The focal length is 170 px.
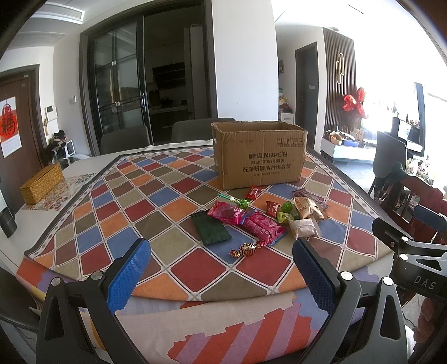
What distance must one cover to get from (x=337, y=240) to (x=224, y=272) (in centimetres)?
21.8

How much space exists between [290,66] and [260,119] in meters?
2.713

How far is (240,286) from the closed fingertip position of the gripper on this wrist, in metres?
0.132

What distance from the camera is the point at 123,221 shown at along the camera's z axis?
0.349m

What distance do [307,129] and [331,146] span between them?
3.904 feet

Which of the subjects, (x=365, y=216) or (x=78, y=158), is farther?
(x=78, y=158)

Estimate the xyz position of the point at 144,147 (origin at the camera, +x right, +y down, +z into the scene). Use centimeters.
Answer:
(-47.5, -26.9, 97.1)

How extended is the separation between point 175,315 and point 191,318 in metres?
0.023

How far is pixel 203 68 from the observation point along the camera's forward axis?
1.366 metres

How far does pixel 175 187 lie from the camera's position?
474mm

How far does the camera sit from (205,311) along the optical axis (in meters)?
0.183

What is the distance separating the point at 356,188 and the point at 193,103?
1703 millimetres

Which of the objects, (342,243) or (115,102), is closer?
(342,243)

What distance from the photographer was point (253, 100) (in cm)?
145.1

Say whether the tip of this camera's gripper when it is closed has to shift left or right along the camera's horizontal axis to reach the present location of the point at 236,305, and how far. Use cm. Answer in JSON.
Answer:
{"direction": "right", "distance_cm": 2.0}

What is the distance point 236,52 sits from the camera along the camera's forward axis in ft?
3.917

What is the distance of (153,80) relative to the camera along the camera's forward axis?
9.645 feet

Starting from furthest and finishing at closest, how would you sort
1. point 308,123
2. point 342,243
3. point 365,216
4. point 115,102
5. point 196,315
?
1. point 308,123
2. point 115,102
3. point 365,216
4. point 342,243
5. point 196,315

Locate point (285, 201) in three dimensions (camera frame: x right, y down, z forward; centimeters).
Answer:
(15.2, 2.6, 38.9)

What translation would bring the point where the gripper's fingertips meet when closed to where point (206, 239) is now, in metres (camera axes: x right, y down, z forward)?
(-0.027, 0.050, 0.163)

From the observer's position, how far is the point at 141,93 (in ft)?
4.667

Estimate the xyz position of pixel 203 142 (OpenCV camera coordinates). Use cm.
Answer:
(-9.5, -25.1, 86.7)

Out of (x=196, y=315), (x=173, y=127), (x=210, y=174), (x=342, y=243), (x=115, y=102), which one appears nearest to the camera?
(x=196, y=315)

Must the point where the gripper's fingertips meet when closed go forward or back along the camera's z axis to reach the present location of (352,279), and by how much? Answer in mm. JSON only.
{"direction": "back", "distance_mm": 77}

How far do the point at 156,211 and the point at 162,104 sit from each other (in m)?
3.613

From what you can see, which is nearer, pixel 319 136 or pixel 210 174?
pixel 210 174

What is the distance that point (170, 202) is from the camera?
40.9 centimetres
